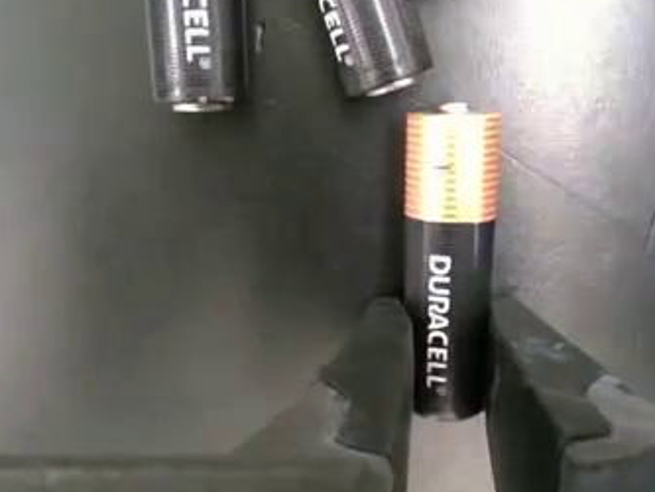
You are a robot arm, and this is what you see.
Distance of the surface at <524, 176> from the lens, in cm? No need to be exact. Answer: 11 cm
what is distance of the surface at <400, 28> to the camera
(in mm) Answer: 91 mm
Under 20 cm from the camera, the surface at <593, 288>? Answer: Yes
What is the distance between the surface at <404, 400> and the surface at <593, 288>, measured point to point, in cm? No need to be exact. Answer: 5 cm
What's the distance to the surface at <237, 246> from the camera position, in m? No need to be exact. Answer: 0.11 m
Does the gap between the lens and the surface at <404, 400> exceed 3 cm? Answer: Yes
